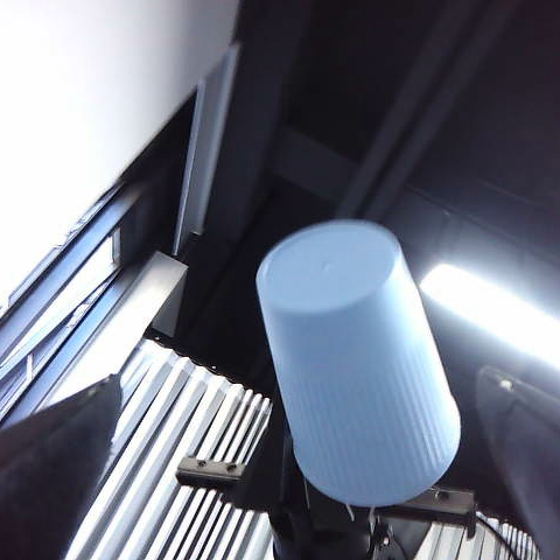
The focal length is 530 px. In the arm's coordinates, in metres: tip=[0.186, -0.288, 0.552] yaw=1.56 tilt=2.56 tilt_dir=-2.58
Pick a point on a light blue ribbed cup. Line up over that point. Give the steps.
Light blue ribbed cup: pixel (373, 417)
Spot straight below the gripper: (300, 387)
Offset right in the picture ≈ 0.019 m
Offset up in the picture ≈ 0.023 m (measured in the arm's xy plane; from this camera angle, the point appears below the landing spot)
Picture right, in the arm's axes = (cos(yaw), sin(yaw)) = (cos(1.56), sin(1.56)) = (0.011, 1.000)
Picture up, in the arm's axes = (-sin(yaw), cos(yaw)) = (-1.000, 0.011)
Move = offset right · picture right + offset up · picture up = 0.019 · (0.011, 1.000) + 0.023 · (-1.000, 0.011) = (-0.023, 0.019) m
New position = tip + move = (0.186, -0.288) + (-0.023, 0.019) = (0.163, -0.269) m
Length of the move = √((-0.023)² + 0.019²) = 0.030 m
Lined up already (within 0.02 m)? 0.030 ≥ 0.02, so no
